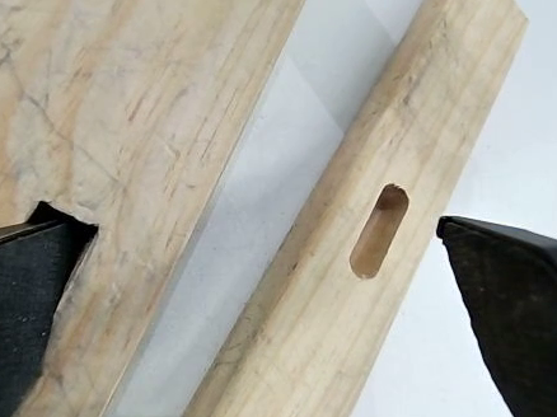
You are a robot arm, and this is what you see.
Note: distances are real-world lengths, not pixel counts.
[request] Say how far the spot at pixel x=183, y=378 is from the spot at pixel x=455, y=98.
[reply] approx. 12.6 cm
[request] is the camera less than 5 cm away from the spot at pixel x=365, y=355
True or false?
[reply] false
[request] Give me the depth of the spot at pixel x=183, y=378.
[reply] approx. 11.3 cm
